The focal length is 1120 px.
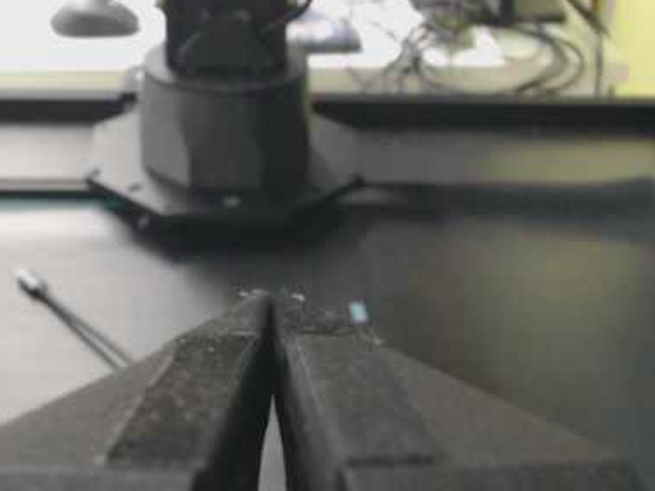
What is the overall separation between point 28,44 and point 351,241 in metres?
0.505

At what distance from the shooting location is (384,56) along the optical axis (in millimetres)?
1038

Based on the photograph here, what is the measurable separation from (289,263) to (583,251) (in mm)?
178

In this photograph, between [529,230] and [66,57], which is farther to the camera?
[66,57]

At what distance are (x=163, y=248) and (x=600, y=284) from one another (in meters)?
0.248

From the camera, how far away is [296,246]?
2.136 ft

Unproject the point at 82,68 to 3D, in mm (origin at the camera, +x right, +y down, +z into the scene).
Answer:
(-217, -157, 991)

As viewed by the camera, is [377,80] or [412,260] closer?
[412,260]

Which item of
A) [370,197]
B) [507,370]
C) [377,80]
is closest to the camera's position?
[507,370]

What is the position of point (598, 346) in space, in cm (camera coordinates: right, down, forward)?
(13.9, 5.2, 58.5)

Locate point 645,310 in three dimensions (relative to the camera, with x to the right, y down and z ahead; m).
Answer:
(0.173, 0.035, 0.621)

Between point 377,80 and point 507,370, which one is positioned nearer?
point 507,370

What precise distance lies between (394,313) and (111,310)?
0.149 metres

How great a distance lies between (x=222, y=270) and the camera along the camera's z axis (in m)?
0.622

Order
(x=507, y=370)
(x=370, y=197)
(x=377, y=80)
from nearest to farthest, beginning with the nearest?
(x=507, y=370) < (x=370, y=197) < (x=377, y=80)

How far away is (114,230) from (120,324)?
9.9 cm

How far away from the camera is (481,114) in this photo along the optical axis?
32.55 inches

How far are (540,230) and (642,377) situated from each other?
15.3 cm

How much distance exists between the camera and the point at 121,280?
60.4 cm

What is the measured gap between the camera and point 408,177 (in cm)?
74.7

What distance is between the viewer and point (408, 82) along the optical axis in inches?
38.96

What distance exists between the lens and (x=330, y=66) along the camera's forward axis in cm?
100.6

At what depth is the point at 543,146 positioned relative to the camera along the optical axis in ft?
2.654
